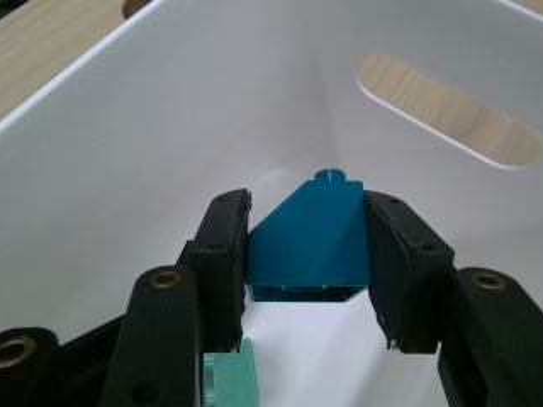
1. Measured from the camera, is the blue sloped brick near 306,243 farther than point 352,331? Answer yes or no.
No.
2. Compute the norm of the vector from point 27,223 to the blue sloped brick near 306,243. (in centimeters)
8.6 cm.
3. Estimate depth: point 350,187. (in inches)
3.5 in.
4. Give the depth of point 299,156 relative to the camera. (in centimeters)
23.6 cm.
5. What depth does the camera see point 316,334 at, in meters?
0.210 m.
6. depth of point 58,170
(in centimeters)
11.1 cm.
